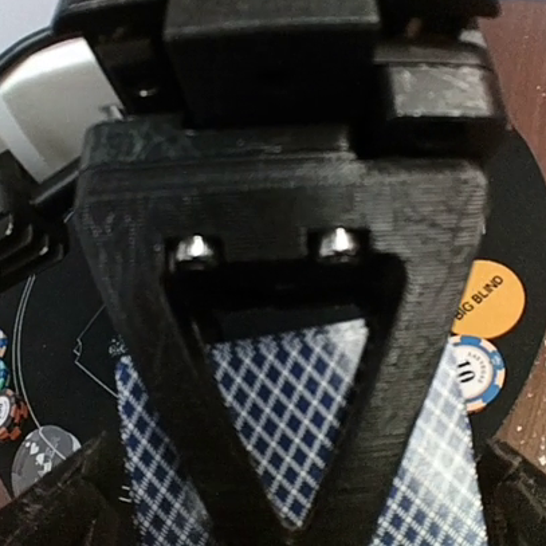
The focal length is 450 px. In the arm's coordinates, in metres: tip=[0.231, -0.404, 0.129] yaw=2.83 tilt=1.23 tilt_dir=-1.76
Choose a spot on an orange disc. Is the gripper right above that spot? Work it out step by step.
Orange disc: pixel (491, 305)
Where the gripper would land: (295, 471)
Offset right in the image ≈ 0.071 m
Offset up in the image ≈ 0.102 m
Image right, in the arm's axes = (cos(yaw), sin(yaw)) = (cos(2.83), sin(2.83)) = (-0.952, 0.307)
Image up, in the arm's axes = (-sin(yaw), cos(yaw)) = (-0.307, -0.952)
Move = offset right × image right + offset up × image up = 0.071 × (-0.952, 0.307) + 0.102 × (-0.307, -0.952) = (-0.099, -0.075) m
Goal = tip + move = (0.231, -0.404) + (-0.099, -0.075) = (0.132, -0.479) m
Length of the move = √((-0.099)² + (-0.075)²) = 0.124 m
Lined up (within 0.02 m)? 0.124 ≥ 0.02, so no
